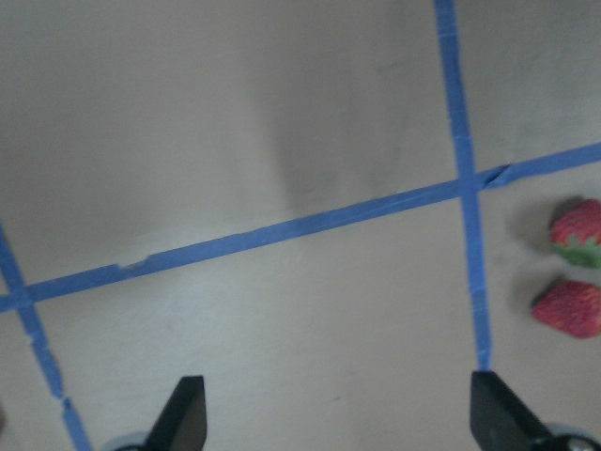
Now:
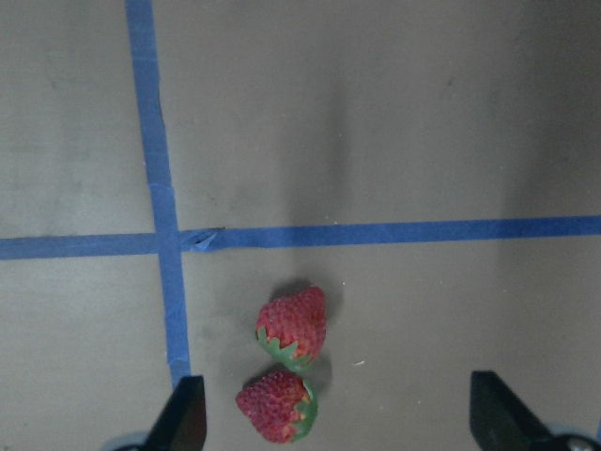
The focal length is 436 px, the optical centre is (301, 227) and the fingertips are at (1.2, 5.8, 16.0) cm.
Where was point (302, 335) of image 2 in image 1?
out of view
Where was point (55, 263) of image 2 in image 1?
[380, 221]
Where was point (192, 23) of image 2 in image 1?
out of view
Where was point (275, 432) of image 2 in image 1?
[590, 326]
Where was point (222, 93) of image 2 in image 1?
[507, 48]
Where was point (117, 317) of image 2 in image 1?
[427, 260]
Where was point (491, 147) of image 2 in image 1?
out of view
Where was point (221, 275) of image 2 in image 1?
[511, 205]
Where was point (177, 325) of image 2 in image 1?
[475, 258]
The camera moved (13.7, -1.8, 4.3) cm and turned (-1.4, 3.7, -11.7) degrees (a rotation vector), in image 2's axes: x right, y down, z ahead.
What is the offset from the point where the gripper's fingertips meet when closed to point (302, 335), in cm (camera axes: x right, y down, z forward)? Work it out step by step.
Match in image 1: out of view, so can't triangulate
Depth by eye ≈ 18.4 cm
Right of the camera = (x − centre x) × depth ÷ focal length = (302 − 301) × 18.4 ÷ 436 = 0.0 cm
Down from the camera = (y − centre y) × depth ÷ focal length = (335 − 227) × 18.4 ÷ 436 = 4.6 cm
From the fingertips = (right, down, depth) − fingertips = (0.0, 4.6, 18.4) − (1.2, 5.8, 16.0) = (-1.2, -1.2, 2.4) cm
Is that point where the fingertips would close? no
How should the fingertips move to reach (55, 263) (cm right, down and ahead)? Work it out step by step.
Match in image 1: (380, 221)
Lens distortion: small
Without the rotation = (380, 221) rotated by (1.4, -3.7, 11.7) degrees = (352, 224)
Parallax in x = 352 − 55 = 297 px
Pixels from centre = 352 − 301 = 51 px
Depth = (focal length × move right − pixels from centre × move ahead) ÷ parallax = (436 × 13.7 − 51 × 4.3) ÷ 297 = (5973.2 − 219.3) ÷ 297 = 5753.9 ÷ 297 = 19.4 cm
Right of the camera = (x − centre x) × depth ÷ focal length = (55 − 301) × 19.4 ÷ 436 = -10.9 cm
Down from the camera = (y − centre y) × depth ÷ focal length = (263 − 227) × 19.4 ÷ 436 = 1.6 cm
From the fingertips = (right, down, depth) − fingertips = (-10.9, 1.6, 19.4) − (1.2, 5.8, 16.0) = (-12.1, -4.2, 3.4) cm
Is that point where the fingertips would close? no
